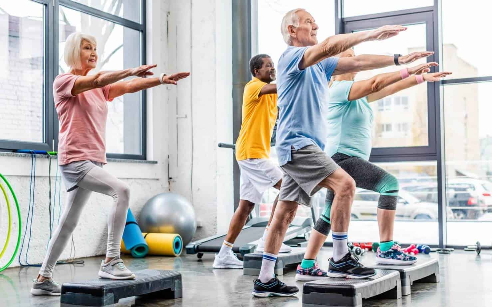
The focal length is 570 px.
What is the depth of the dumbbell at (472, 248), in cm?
523.8
